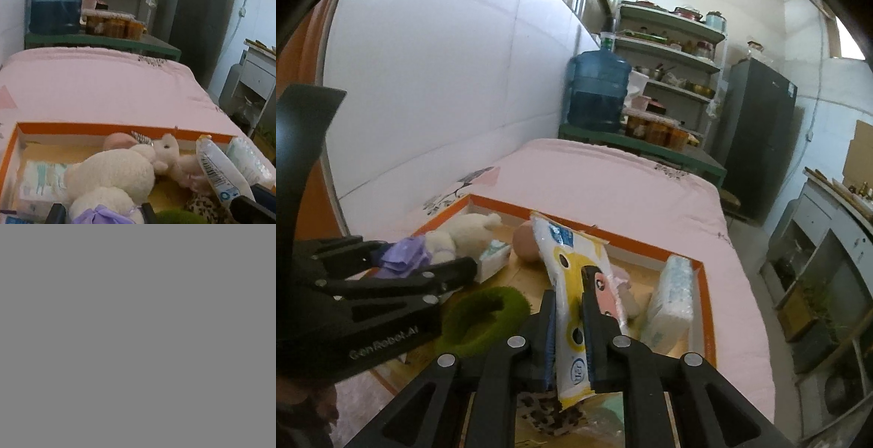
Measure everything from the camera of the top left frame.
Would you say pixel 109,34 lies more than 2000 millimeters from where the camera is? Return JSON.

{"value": false}

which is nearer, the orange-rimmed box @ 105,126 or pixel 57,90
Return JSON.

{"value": "orange-rimmed box @ 105,126"}

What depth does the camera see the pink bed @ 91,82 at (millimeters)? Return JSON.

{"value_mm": 404}

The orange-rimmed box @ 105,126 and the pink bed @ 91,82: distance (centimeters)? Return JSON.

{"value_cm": 20.8}

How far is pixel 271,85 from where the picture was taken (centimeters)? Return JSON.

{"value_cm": 116.1}

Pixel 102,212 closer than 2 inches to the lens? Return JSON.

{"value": false}

